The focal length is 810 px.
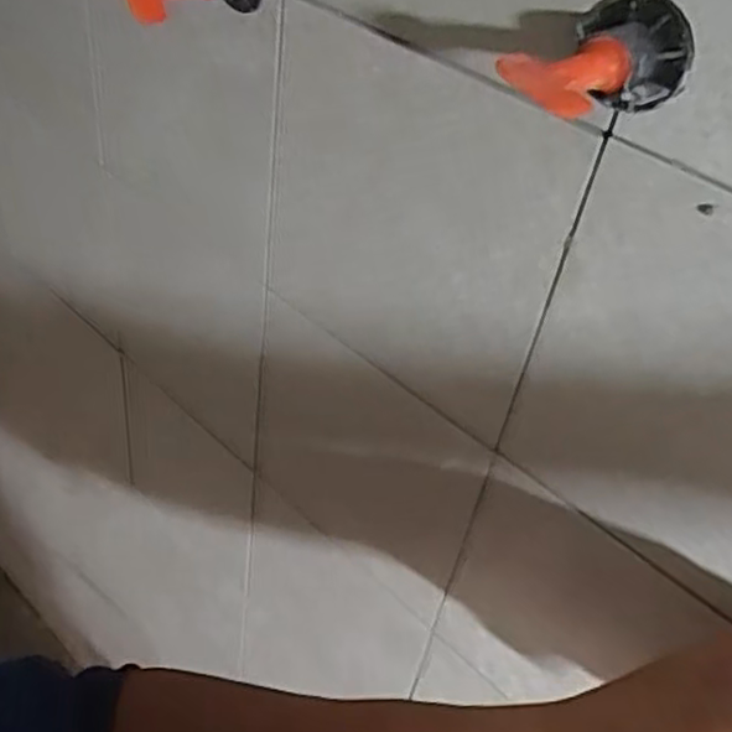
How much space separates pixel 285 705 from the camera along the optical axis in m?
0.347

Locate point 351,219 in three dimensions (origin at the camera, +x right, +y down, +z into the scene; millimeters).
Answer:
(-7, -66, 362)

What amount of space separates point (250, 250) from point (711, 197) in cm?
24.0

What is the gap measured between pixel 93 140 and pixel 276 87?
0.179m

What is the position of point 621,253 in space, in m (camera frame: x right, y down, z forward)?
(0.083, -0.037, 0.265)

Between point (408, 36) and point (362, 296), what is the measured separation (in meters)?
0.125

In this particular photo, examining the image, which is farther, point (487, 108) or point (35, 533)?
point (35, 533)

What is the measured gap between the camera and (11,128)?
1.862 feet

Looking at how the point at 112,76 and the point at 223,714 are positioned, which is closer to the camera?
the point at 223,714

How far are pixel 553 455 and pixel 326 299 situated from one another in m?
0.133

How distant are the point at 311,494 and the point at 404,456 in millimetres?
99

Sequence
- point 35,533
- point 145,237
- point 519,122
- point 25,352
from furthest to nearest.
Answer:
point 35,533 → point 25,352 → point 145,237 → point 519,122

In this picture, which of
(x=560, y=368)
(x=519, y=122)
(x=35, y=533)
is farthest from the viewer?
(x=35, y=533)

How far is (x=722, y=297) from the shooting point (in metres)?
0.249

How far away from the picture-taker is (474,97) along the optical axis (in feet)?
0.901

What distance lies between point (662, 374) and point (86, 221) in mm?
387

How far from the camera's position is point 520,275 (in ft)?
0.979

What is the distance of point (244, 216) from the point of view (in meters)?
0.408

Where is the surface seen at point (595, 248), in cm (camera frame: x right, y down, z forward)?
(7.6, -3.9, 27.1)

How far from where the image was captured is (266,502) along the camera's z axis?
1.734 ft

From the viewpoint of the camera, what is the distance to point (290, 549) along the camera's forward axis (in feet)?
1.744

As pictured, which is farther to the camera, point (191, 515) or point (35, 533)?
point (35, 533)

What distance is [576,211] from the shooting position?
268 millimetres
